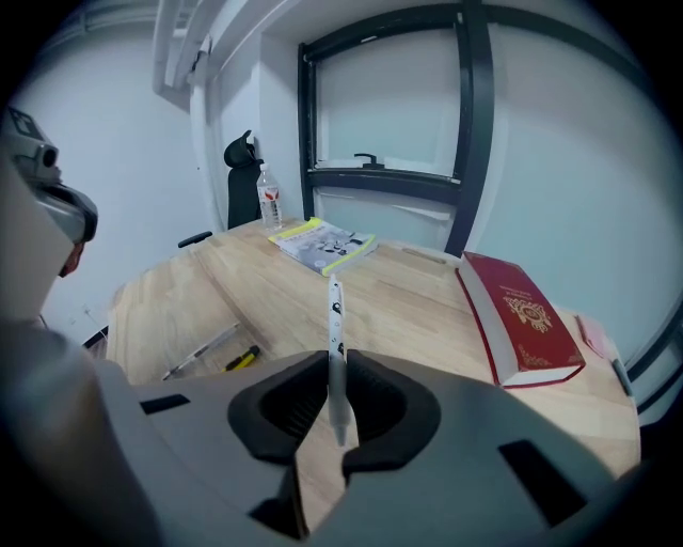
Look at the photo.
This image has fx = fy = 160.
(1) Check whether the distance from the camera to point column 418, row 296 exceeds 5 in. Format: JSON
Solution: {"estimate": true}
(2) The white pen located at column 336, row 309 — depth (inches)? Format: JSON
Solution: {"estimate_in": 4.8}
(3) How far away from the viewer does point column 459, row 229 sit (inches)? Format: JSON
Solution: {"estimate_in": 21.9}
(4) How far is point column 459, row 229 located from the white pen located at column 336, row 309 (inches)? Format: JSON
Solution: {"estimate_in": 27.1}
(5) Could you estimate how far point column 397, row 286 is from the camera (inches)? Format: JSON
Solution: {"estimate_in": 11.7}
